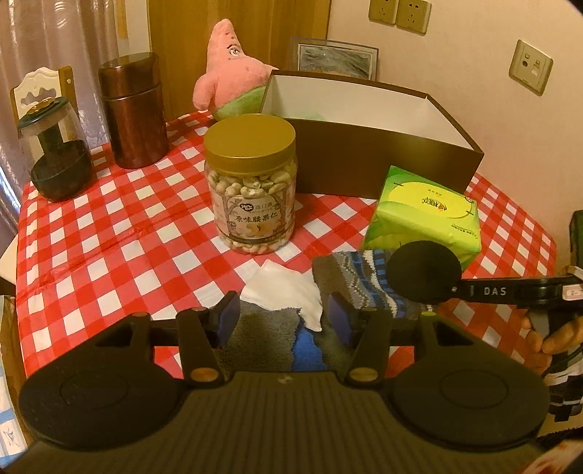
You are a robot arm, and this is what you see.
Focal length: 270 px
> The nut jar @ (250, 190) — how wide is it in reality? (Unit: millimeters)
Close to 91 mm.
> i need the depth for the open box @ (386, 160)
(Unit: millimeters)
I'd estimate 348 mm.
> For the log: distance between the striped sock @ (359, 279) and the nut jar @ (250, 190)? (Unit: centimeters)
It's about 14.1 cm.
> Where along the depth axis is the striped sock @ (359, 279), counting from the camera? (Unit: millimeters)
Somewhere near 269 mm.
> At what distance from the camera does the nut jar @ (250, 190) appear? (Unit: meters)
The depth is 0.255 m.
